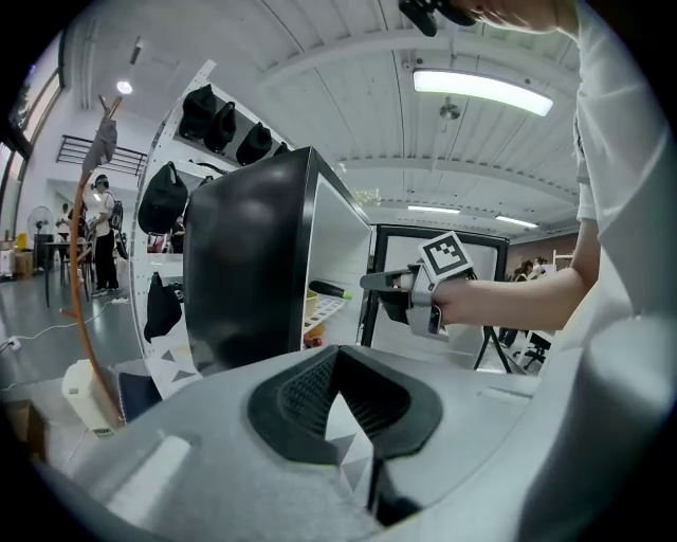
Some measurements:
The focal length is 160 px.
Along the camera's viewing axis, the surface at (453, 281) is 0.209m out.
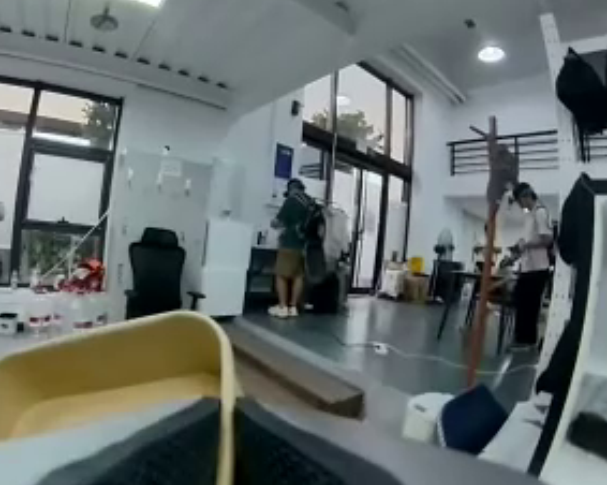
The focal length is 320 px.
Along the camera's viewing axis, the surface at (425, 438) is 1.474m out.
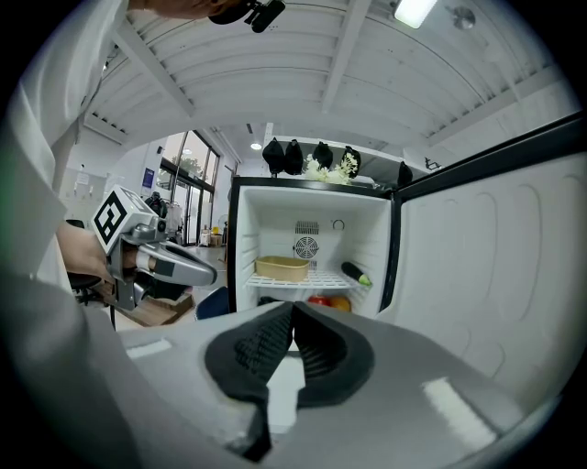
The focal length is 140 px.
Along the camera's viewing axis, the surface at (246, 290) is 0.338m out.
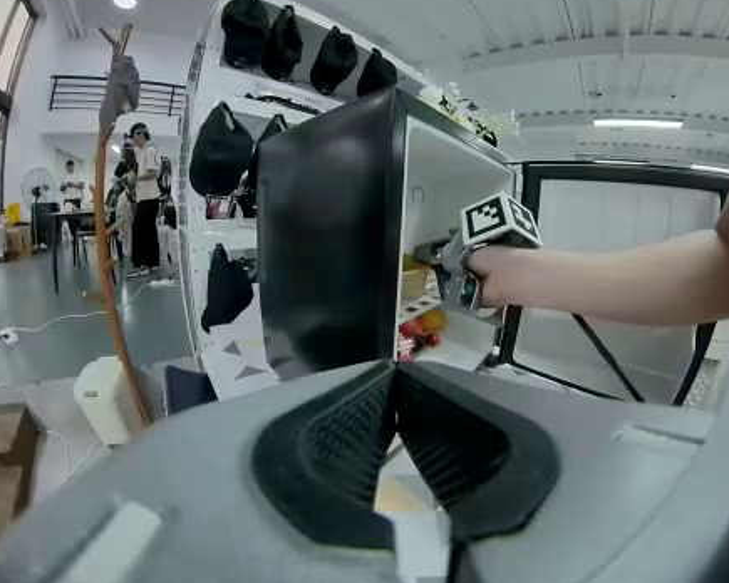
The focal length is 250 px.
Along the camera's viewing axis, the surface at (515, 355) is 0.507m out.
